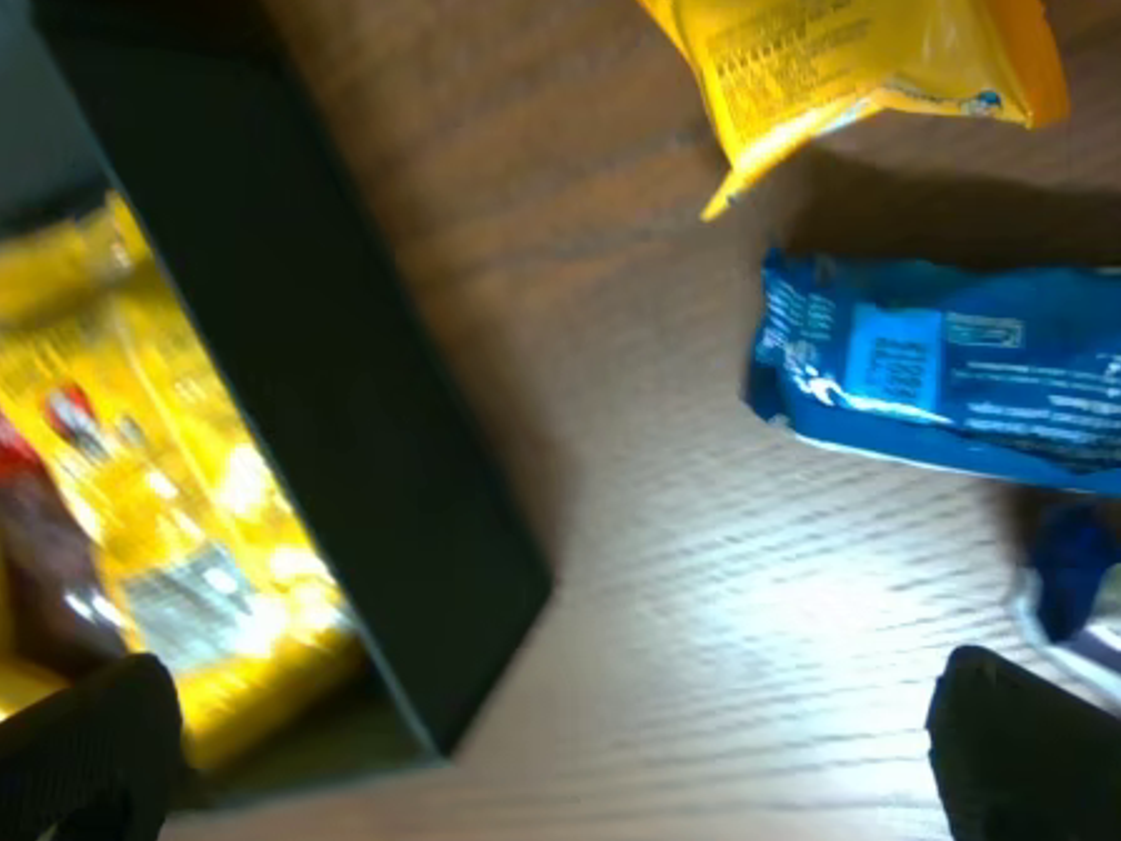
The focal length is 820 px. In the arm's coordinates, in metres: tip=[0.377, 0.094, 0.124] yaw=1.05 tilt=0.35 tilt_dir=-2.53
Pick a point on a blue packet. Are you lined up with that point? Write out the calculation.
Blue packet: pixel (1119, 381)
Going straight down, the gripper lands at: (710, 412)
Offset right in the picture ~ 0.082 m
Offset up in the picture ~ 0.024 m
Picture right, in the arm's axes = (cos(yaw), sin(yaw)) = (cos(1.05), sin(1.05)) = (0.498, 0.867)
Picture up, in the arm's axes = (-sin(yaw), cos(yaw)) = (-0.867, 0.498)
Move = offset right * picture right + offset up * picture up = 0.082 * (0.498, 0.867) + 0.024 * (-0.867, 0.498) = (0.020, 0.083) m
Goal = tip + move = (0.377, 0.094) + (0.020, 0.083) = (0.397, 0.177) m
Length of the move = sqrt(0.020**2 + 0.083**2) = 0.085 m
Lined up (within 0.02 m)? 0.085 >= 0.02, so no
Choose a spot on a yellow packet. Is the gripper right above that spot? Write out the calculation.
Yellow packet: pixel (819, 46)
Going straight down, the gripper lands at: (710, 412)
Offset right in the picture ~ 0.022 m
Offset up in the picture ~ 0.085 m
Picture right, in the arm's axes = (cos(yaw), sin(yaw)) = (cos(1.05), sin(1.05)) = (0.498, 0.867)
Picture up, in the arm's axes = (-sin(yaw), cos(yaw)) = (-0.867, 0.498)
Move = offset right * picture right + offset up * picture up = 0.022 * (0.498, 0.867) + 0.085 * (-0.867, 0.498) = (-0.063, 0.061) m
Goal = tip + move = (0.377, 0.094) + (-0.063, 0.061) = (0.314, 0.155) m
Length of the move = sqrt((-0.063)**2 + 0.061**2) = 0.088 m
Lined up (within 0.02 m)? 0.088 >= 0.02, so no
